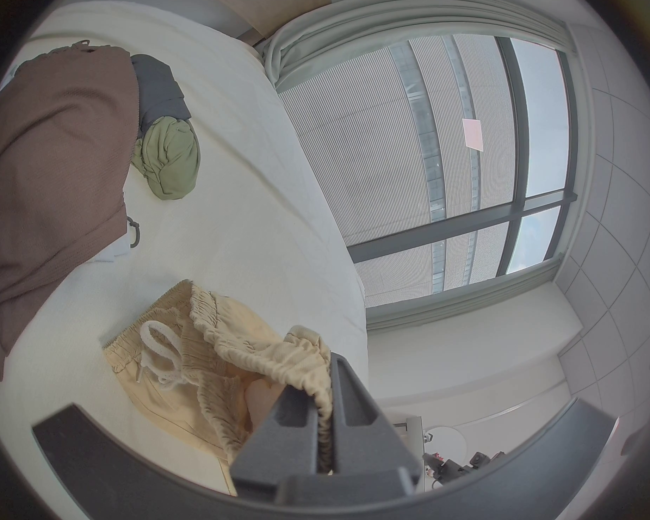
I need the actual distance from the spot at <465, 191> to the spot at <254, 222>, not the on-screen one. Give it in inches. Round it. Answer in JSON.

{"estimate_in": 60}

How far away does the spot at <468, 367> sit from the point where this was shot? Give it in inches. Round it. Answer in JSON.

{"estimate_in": 55}

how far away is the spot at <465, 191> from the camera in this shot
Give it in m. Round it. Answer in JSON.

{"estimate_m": 1.14}

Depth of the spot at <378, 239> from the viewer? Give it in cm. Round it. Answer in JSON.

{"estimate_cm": 151}

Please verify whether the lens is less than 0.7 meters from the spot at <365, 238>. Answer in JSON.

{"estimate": false}

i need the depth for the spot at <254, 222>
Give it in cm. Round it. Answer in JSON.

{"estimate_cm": 39}

